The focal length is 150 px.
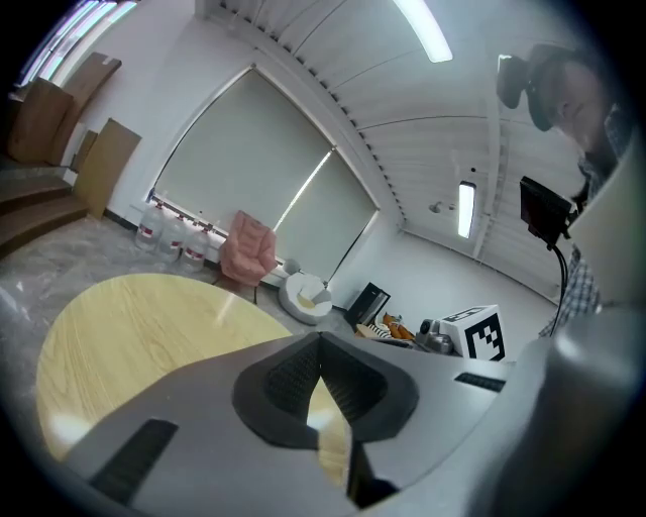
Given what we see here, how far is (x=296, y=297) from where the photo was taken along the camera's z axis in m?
2.139

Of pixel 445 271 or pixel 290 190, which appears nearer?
pixel 290 190

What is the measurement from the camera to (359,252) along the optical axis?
314.7cm

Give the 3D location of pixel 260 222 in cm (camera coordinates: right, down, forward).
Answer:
(-83.2, -51.0, 204.6)

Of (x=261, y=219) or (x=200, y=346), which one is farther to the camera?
(x=261, y=219)

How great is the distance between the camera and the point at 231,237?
58.70 inches

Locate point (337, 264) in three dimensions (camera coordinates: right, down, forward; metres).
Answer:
(0.371, 0.112, 3.189)

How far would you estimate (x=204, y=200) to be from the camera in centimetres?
154.3

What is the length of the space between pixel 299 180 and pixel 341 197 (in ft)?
2.795

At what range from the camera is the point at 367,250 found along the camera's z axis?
128.77 inches

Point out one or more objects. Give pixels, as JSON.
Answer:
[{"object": "tabletop", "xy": [131, 323]}]

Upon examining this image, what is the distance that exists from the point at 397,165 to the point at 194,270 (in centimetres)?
321.9

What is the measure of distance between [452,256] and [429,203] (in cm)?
136.9

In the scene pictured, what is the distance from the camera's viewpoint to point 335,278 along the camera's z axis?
318.6 centimetres

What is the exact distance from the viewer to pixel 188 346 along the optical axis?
8.16 inches

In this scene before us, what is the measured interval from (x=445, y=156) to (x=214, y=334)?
255.6cm

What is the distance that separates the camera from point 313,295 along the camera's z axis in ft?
8.083

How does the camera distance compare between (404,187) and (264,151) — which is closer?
(264,151)
